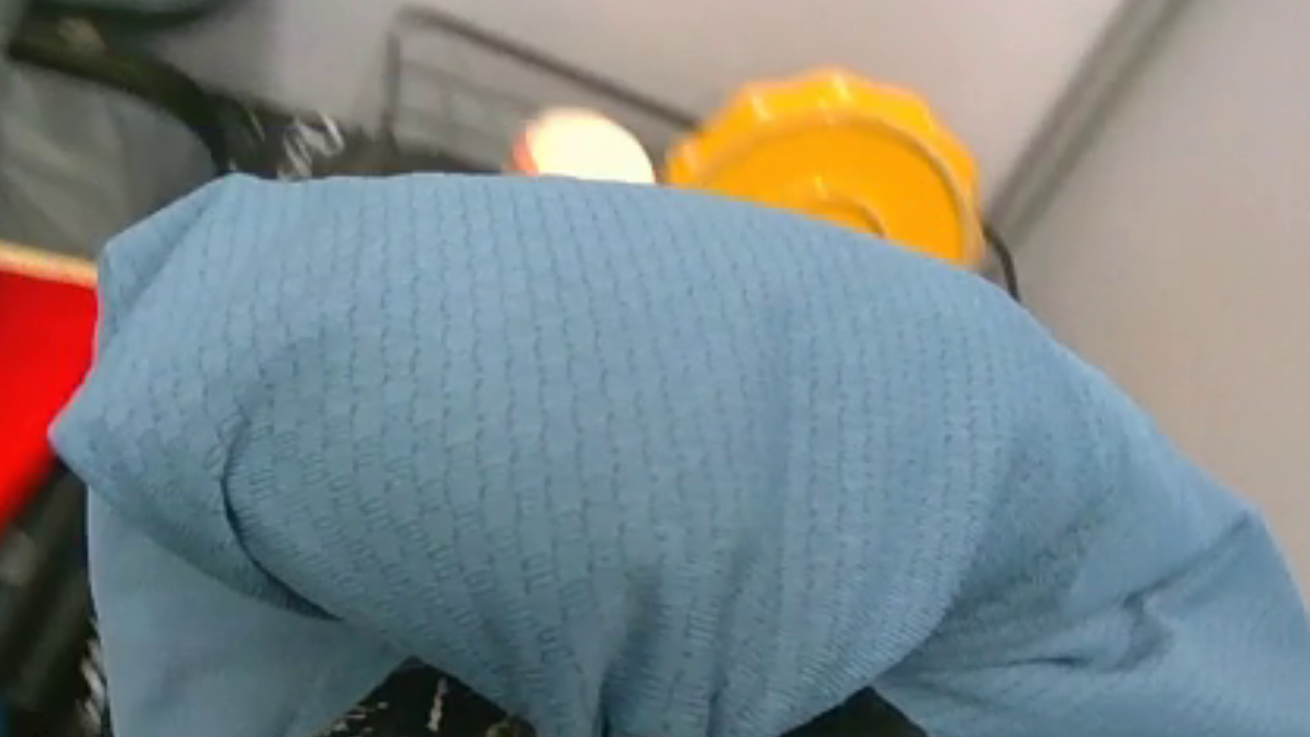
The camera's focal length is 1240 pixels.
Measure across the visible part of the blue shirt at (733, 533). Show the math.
Actual size: about 11.1 cm
Edge pixels: (85, 490), (1288, 571)
Apparent size = sqrt((1288 - 85)^2 + (571 - 490)^2) = 1206 px
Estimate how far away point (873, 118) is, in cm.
66.0
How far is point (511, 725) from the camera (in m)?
0.086
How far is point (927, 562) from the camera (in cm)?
9.0
